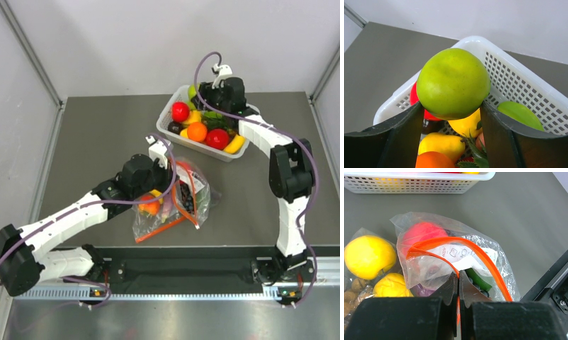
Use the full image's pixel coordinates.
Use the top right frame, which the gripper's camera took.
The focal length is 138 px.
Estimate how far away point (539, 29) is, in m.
0.255
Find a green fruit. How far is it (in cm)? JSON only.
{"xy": [452, 77], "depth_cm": 11.4}
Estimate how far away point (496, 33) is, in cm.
31.7
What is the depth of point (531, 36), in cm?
27.8
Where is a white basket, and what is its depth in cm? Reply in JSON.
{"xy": [525, 75], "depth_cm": 20.7}
